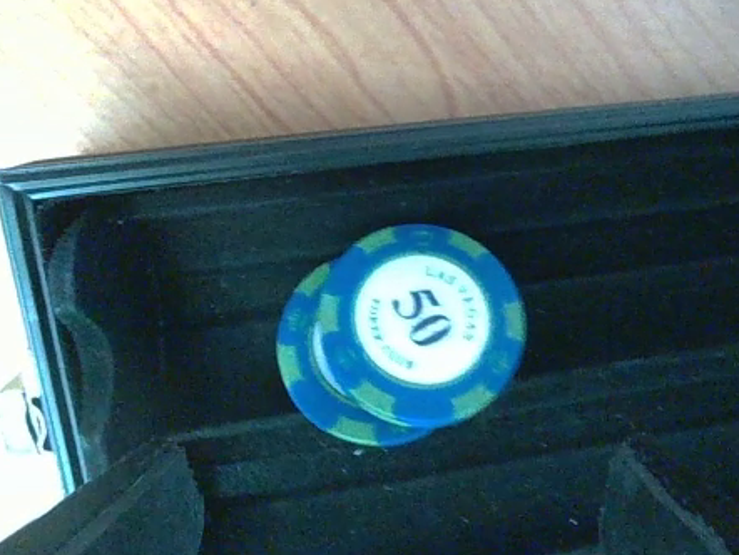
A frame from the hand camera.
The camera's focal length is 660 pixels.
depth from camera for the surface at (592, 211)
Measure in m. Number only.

0.148

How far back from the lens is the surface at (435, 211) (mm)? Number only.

142

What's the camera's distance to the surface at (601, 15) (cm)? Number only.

14.0

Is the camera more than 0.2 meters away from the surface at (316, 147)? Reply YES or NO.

NO

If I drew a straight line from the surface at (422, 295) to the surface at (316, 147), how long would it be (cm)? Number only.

3.6

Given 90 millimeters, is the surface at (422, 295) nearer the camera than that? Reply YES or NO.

NO

